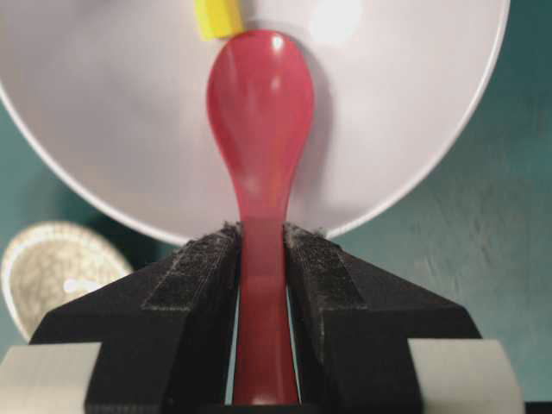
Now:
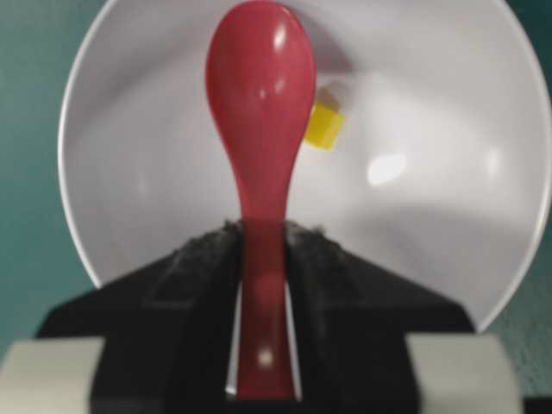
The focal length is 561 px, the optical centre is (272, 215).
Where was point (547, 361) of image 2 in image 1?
[501, 229]
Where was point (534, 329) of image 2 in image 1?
[489, 195]
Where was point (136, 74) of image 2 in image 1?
out of view
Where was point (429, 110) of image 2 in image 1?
out of view
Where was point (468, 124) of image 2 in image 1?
out of view
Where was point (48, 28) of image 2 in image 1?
out of view
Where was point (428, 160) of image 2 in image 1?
out of view
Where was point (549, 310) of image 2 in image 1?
[507, 173]
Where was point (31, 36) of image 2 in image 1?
out of view
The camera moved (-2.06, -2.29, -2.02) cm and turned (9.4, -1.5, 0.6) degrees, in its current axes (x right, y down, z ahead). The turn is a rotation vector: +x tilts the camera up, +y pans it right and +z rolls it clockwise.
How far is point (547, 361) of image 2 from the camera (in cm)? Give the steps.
Match in image 1: (501, 229)
Lens distortion: small
Without the rotation = (501, 229) rotated by (-9.4, 1.5, -0.6) degrees = (523, 320)
Shift in y = 320 - 361 = -41 px
Pixels from centre = 320 - 215 = 105 px
Depth = (focal length · move down - pixels from centre · move ahead) / shift = (561 · (-2.29) - 105 · (-2.02)) / (-41) = (-1284.69 - (-212.1)) / (-41) = -1072.59 / (-41) = 26.2 cm
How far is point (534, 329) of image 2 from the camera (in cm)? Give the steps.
Match in image 1: (489, 195)
Lens distortion: small
Without the rotation = (489, 195) rotated by (-9.4, 1.5, -0.6) degrees = (508, 285)
Shift in y = 285 - 329 = -44 px
Pixels from centre = 285 - 215 = 70 px
Depth = (focal length · move down - pixels from centre · move ahead) / shift = (561 · (-2.29) - 70 · (-2.02)) / (-44) = (-1284.69 - (-141.4)) / (-44) = -1143.29 / (-44) = 26.0 cm
